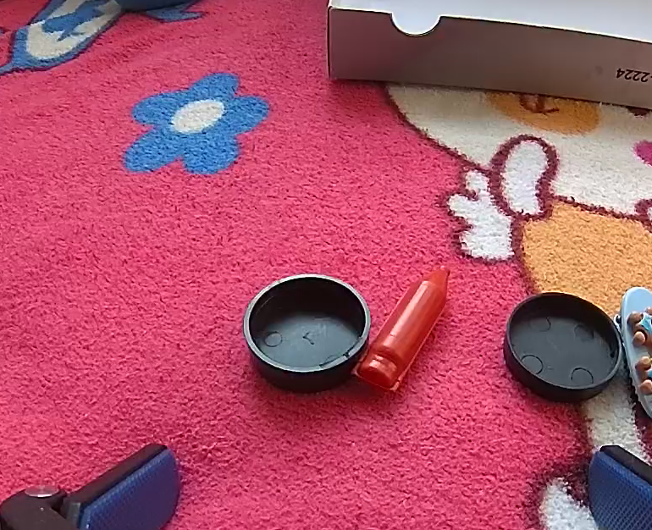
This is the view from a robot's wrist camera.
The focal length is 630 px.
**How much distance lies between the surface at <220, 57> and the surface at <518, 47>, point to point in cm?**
Around 14.5 cm.

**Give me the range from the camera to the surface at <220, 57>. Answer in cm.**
30.4 cm.

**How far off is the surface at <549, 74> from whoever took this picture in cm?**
Close to 25.9 cm.

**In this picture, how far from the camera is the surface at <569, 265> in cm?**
Depth: 19.1 cm.

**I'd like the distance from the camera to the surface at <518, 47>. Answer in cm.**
I'd estimate 25.2 cm.

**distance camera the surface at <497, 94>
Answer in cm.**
I'd estimate 27.0 cm.

